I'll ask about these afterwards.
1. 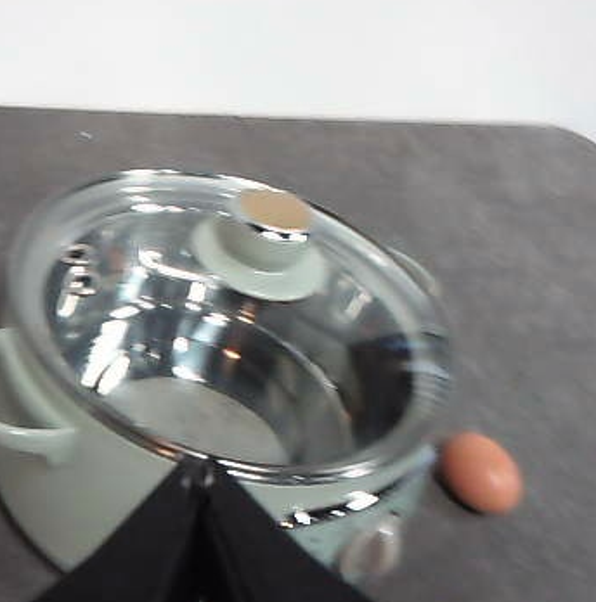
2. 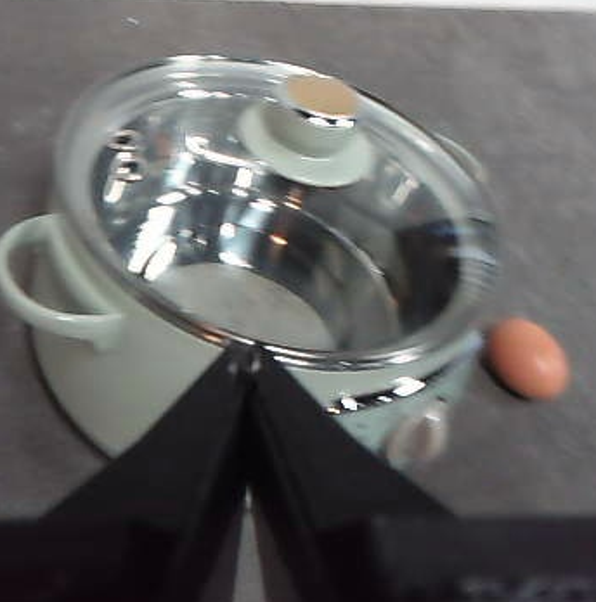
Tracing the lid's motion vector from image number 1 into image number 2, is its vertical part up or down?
up
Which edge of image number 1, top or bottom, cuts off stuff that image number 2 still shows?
bottom
